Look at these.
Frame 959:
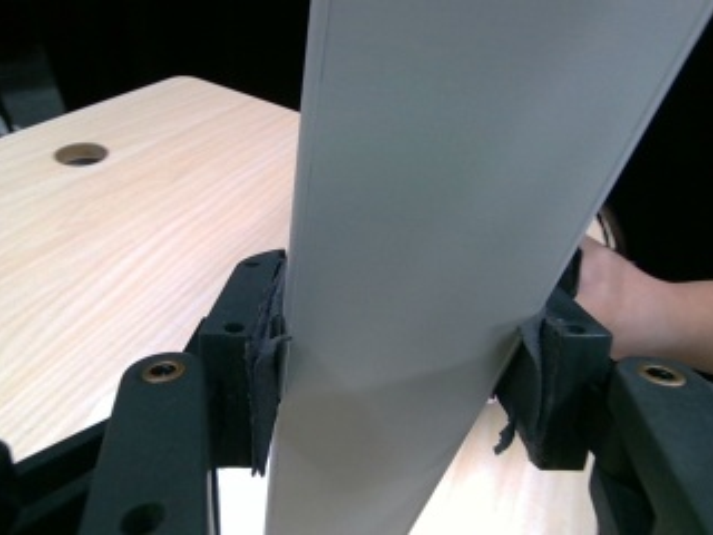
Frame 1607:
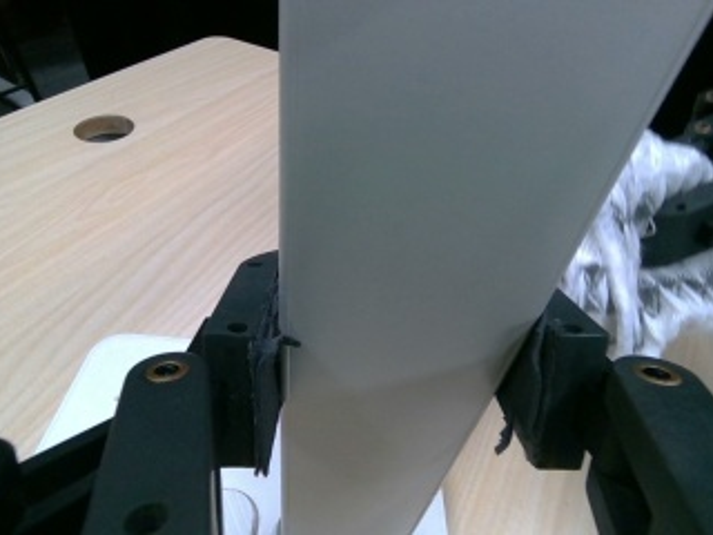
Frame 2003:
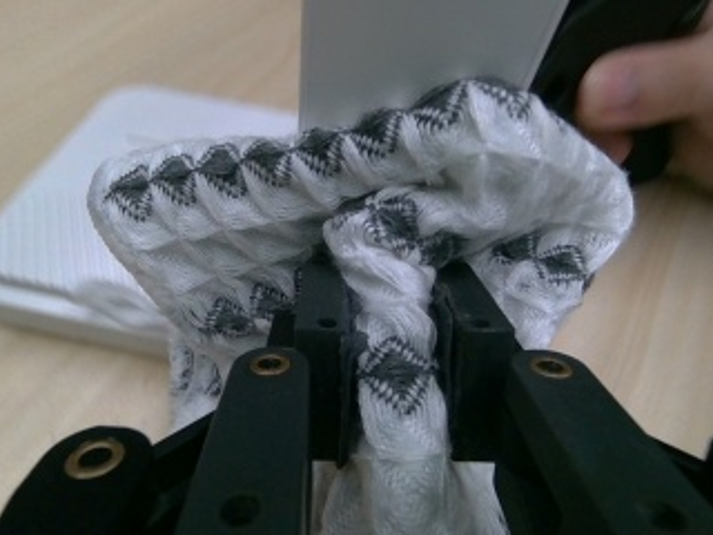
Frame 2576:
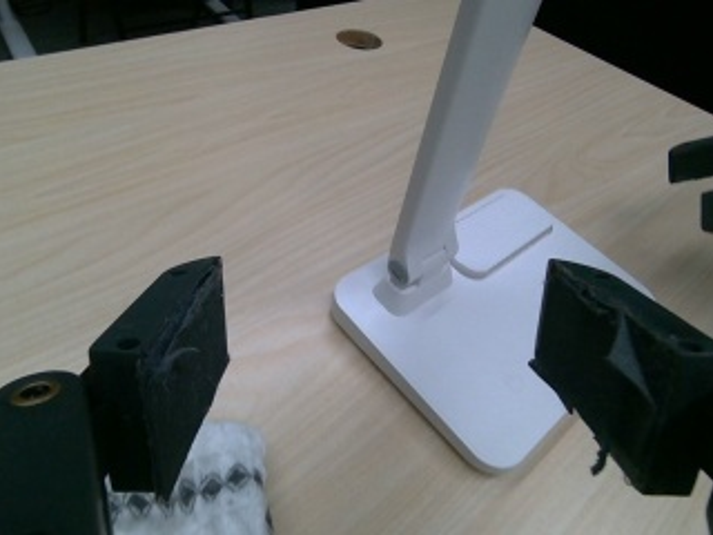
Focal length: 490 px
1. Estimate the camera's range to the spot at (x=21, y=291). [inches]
9.6 inches
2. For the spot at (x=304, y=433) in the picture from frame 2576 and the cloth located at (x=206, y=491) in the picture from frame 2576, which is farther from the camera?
the spot at (x=304, y=433) in the picture from frame 2576
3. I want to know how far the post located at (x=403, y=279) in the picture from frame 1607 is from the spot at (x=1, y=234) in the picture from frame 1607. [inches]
13.2 inches
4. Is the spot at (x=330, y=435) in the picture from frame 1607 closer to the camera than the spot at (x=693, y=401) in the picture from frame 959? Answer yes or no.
no
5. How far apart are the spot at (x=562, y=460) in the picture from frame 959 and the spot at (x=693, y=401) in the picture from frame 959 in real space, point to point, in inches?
1.0 inches
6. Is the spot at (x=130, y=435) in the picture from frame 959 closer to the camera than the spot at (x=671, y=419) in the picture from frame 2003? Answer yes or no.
yes
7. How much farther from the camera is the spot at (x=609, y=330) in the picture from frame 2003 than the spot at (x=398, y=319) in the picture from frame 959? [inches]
3.8 inches
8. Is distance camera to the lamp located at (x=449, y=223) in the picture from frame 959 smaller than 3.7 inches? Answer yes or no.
yes
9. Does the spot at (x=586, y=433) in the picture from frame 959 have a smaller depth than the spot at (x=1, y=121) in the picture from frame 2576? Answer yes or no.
yes
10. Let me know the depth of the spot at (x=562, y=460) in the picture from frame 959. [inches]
3.3 inches
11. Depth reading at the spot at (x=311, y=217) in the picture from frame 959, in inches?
2.8 inches
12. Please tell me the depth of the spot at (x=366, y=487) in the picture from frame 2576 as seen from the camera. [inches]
8.1 inches
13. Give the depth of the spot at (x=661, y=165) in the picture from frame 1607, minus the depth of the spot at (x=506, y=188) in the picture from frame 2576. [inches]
-7.2 inches
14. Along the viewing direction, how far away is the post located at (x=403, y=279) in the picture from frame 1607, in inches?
2.8 inches
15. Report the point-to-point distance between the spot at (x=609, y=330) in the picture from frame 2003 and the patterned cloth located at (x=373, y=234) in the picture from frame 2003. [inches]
5.2 inches
